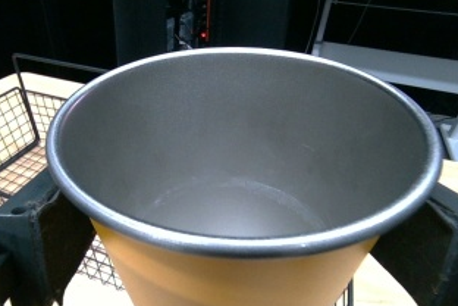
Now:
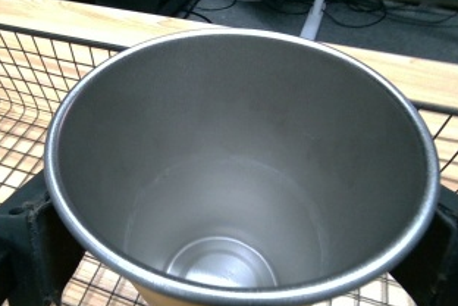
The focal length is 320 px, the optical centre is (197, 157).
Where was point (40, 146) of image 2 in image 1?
hidden
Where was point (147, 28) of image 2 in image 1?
hidden
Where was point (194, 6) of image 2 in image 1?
hidden
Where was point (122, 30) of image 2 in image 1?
hidden
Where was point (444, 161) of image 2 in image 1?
hidden
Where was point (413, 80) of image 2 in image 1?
hidden
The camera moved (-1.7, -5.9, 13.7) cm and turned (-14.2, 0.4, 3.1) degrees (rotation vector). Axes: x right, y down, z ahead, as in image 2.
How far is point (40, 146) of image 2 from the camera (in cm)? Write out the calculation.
Same point in image 1: hidden, so can't triangulate
Depth ≈ 22.7 cm
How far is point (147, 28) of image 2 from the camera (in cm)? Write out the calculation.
Same point in image 1: hidden, so can't triangulate
Depth ≈ 32.7 cm
